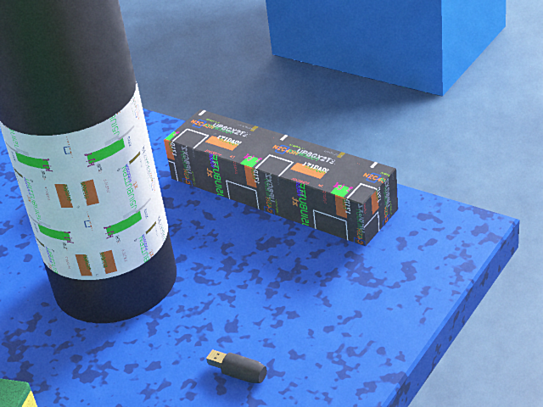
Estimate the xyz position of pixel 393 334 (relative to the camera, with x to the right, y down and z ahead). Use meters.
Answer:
(0.078, 0.084, 0.695)

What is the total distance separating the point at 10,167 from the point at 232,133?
198 millimetres

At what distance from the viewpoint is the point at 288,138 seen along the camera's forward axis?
2.661 ft

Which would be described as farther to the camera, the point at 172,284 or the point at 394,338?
the point at 172,284

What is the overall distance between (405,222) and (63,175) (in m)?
0.258

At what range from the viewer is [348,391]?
66.1 centimetres

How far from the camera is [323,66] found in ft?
7.267

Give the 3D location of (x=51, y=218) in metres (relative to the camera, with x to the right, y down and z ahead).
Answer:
(-0.138, 0.009, 0.680)

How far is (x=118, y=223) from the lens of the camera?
2.249ft

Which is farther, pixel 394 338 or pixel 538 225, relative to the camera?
pixel 538 225

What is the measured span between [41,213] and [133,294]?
8.6 centimetres

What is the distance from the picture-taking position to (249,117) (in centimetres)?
210.6

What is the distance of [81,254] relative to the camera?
2.278 feet

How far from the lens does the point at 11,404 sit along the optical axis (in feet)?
2.066

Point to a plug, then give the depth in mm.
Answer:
(237,366), 671 mm

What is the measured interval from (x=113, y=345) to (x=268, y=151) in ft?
0.618

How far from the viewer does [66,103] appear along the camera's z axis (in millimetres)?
624

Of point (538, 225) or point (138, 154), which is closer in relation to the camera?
point (138, 154)
